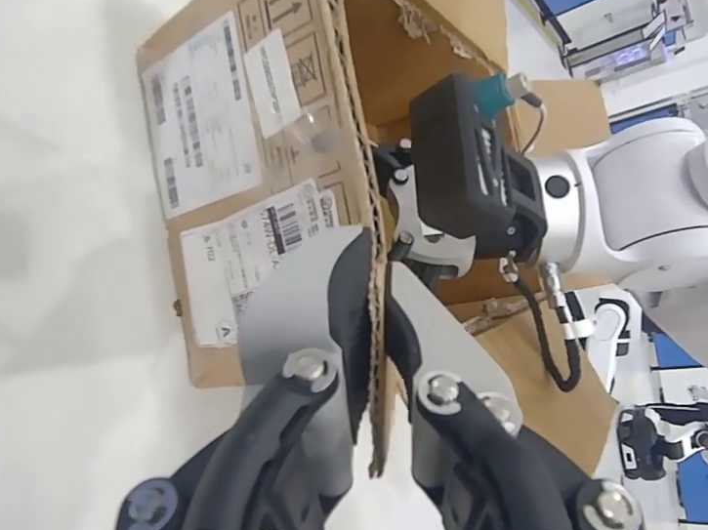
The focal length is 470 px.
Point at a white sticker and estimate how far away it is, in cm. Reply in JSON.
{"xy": [201, 128], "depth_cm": 25.7}
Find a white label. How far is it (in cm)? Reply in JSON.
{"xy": [267, 63], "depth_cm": 21.7}
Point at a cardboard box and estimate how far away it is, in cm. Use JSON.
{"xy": [310, 49], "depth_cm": 19.6}
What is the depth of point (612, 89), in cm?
672.9
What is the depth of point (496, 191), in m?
0.194
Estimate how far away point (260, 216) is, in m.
0.229
